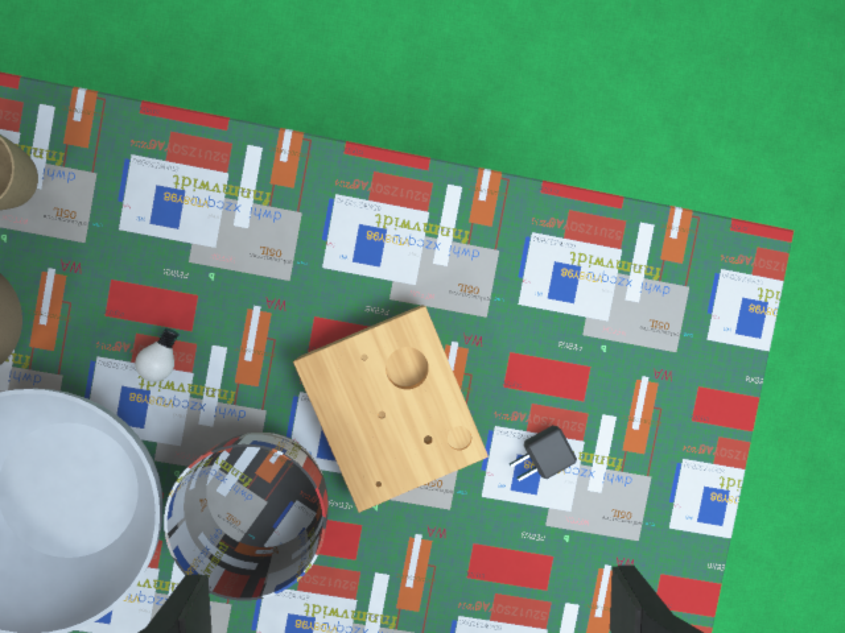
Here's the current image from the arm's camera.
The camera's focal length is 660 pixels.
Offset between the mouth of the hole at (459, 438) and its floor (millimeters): 4 millimeters
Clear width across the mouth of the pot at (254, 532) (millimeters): 104 millimeters
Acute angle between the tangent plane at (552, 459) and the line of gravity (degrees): 90 deg
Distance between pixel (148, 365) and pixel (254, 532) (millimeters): 153 millimeters
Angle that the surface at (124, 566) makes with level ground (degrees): 56 deg
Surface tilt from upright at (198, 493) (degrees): 13 deg
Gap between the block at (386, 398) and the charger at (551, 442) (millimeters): 26 millimeters
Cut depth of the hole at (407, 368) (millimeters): 15 millimeters
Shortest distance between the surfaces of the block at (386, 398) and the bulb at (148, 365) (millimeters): 90 millimeters
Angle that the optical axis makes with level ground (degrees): 86 deg
